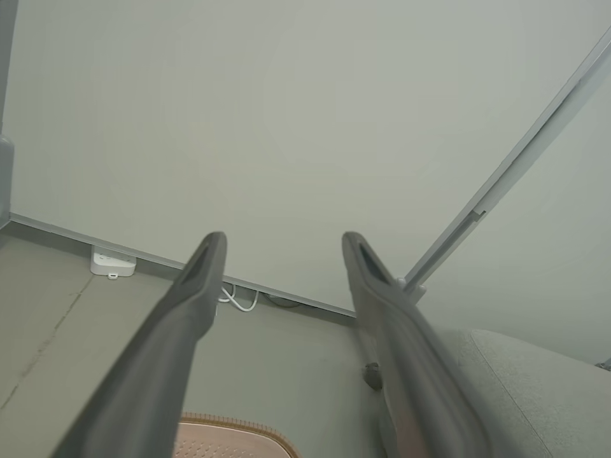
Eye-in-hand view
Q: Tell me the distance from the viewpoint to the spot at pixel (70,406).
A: That's 47.5cm.
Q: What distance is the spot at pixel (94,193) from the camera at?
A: I'd say 61.2cm.
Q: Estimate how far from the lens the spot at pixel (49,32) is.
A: It's 45.7cm away.
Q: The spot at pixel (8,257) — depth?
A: That's 60.9cm.
